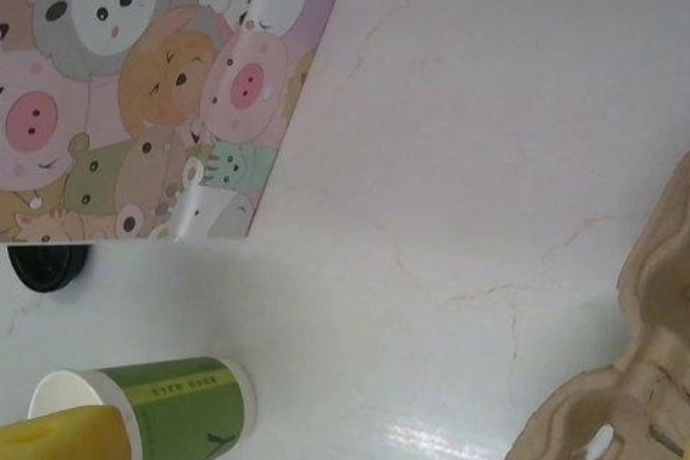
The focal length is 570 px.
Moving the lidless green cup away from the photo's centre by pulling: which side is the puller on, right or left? left
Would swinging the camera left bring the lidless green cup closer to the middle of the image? yes
